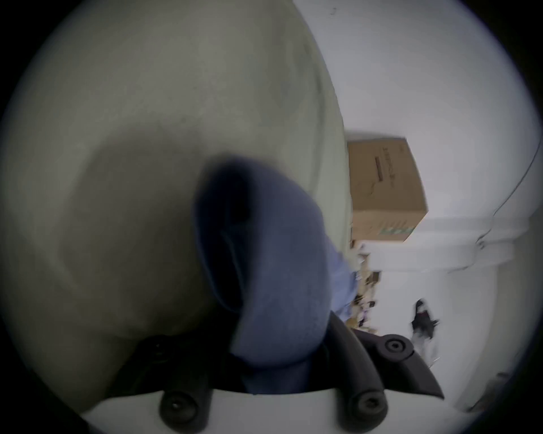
Question: Is the spot at <372, 154> more than 20 inches from where the picture was taken? Reply YES or NO.
Answer: YES

Question: Tell me the distance from the viewpoint to the spot at <378, 173>. Use inches.
Answer: 33 inches

Question: Find the distance between the spot at <394, 135> and the camera. Use inches.
Answer: 34 inches

Question: I'd like the distance from the camera to the spot at <366, 128>. Use inches.
Answer: 36 inches

Question: Tell me the distance between the spot at <365, 189> and the spot at <378, 173>. Use inches.
Answer: 6 inches

Question: How much distance separates the camera from the spot at <365, 189> in inches?
Answer: 34 inches

